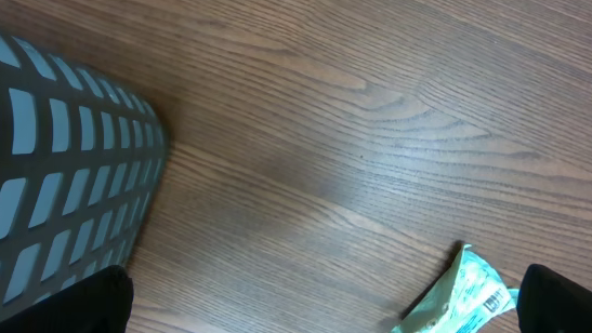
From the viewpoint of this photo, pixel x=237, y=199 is 35.1 centimetres away.
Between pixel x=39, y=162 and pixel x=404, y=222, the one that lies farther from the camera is pixel x=404, y=222.
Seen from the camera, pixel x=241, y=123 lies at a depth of 34.6 centimetres.
